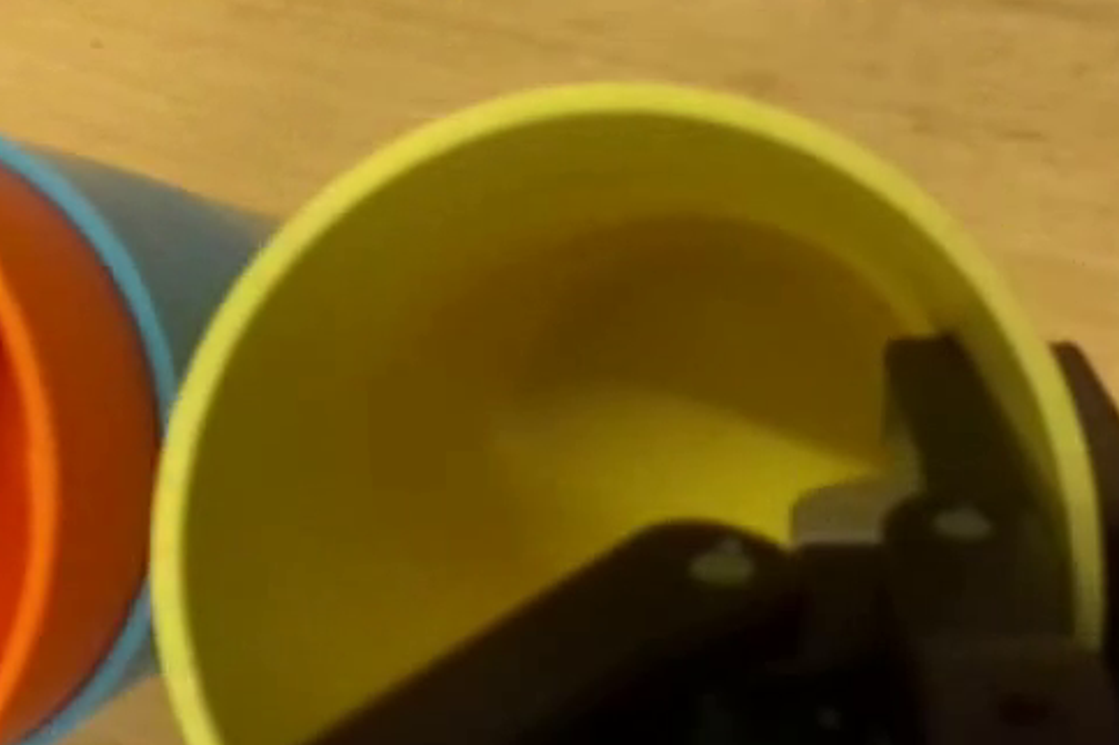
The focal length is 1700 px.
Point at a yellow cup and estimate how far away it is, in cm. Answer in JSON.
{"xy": [539, 355], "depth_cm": 21.1}
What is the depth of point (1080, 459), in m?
0.138
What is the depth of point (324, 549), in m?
0.176
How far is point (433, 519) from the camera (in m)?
0.198
